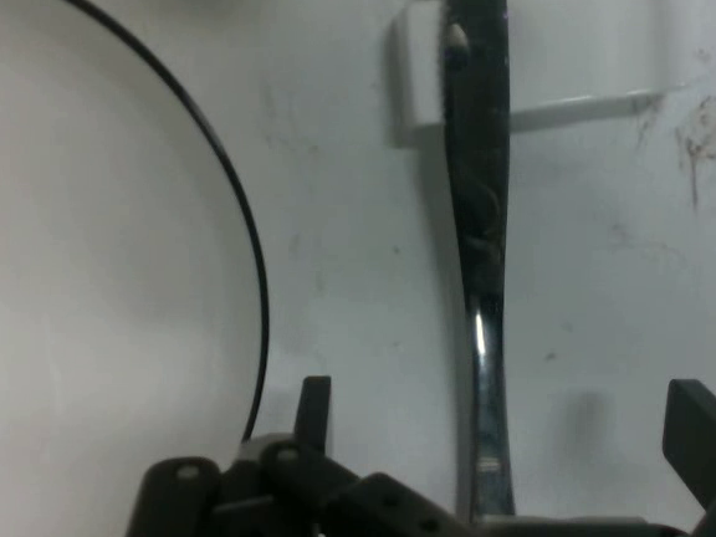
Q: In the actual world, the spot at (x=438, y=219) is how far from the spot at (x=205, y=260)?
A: Around 2.6 inches.
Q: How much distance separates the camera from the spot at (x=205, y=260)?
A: Around 8.2 inches.
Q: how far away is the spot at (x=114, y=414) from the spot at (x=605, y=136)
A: Around 6.2 inches.
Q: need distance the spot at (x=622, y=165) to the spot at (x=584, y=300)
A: Around 1.5 inches.
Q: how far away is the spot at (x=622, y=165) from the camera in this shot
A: Around 8.2 inches.
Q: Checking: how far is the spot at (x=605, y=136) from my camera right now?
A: Around 8.1 inches.
